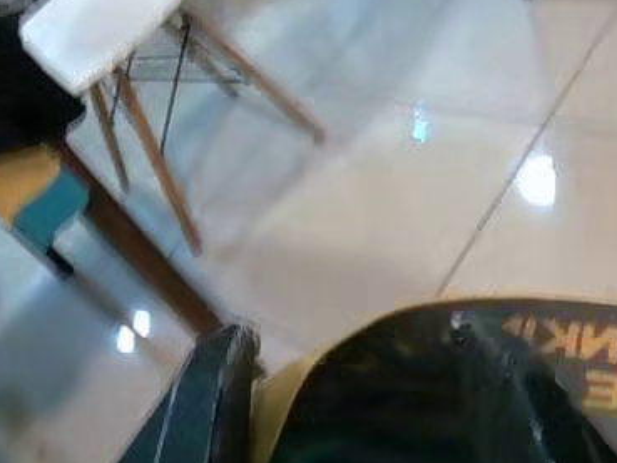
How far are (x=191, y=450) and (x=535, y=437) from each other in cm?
3.9

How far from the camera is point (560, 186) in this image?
1.08m

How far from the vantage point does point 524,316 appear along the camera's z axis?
0.12 metres

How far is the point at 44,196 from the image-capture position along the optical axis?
0.70 meters

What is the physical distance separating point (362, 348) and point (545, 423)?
1.52 inches

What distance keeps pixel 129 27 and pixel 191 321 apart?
18.55 inches

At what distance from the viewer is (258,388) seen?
0.348ft

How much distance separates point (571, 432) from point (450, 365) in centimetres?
2.9

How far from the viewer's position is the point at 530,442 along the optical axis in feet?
0.25

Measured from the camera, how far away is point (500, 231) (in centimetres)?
106.6

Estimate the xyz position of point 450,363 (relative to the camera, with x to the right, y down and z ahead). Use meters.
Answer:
(0.022, 0.021, 0.105)

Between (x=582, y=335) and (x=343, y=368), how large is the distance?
0.04m

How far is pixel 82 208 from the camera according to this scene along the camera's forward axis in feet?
2.40

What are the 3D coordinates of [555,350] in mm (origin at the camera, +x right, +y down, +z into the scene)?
(43, 21, 117)

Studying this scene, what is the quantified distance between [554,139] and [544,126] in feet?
0.13

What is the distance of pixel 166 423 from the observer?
0.258 feet

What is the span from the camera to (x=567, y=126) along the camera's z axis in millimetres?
1150

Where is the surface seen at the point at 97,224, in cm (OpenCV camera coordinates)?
(-23.8, -0.7, 77.7)
